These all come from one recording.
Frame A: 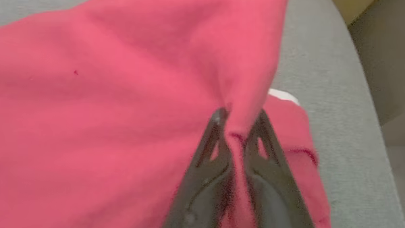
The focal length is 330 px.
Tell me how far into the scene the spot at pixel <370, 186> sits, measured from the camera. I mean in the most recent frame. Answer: 23.6 centimetres
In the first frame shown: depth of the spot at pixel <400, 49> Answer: 48.3 centimetres
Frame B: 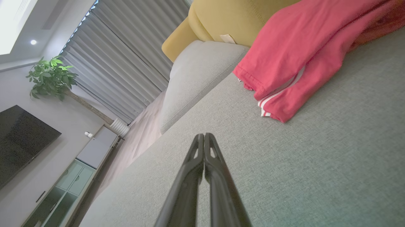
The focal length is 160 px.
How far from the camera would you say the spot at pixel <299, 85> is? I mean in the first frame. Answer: 26.7 centimetres
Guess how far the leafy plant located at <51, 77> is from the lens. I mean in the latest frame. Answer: 257.9 centimetres
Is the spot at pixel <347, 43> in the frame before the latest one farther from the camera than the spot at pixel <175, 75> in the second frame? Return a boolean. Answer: false
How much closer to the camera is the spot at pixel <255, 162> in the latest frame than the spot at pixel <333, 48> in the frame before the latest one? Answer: 11.9 centimetres
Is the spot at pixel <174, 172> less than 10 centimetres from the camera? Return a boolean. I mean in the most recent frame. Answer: false
